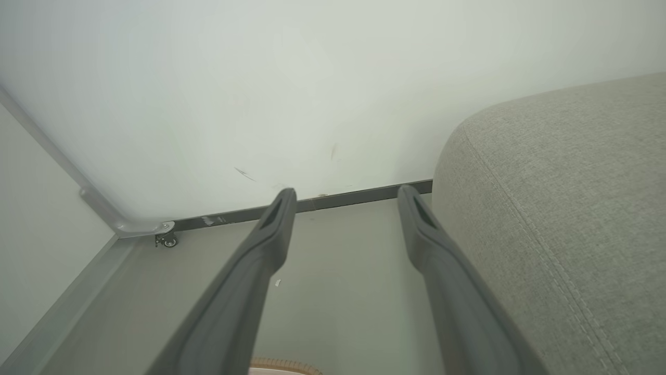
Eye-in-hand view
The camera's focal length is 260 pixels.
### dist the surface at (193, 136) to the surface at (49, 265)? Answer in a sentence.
The actual distance between the surface at (193, 136) and the surface at (49, 265) is close to 51.0cm.

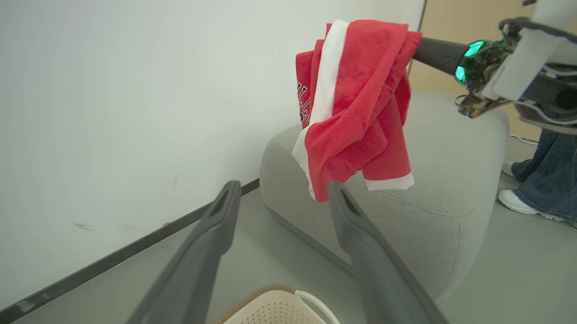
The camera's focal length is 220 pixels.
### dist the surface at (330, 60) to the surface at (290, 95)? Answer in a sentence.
The actual distance between the surface at (330, 60) and the surface at (290, 95) is close to 74.1cm.

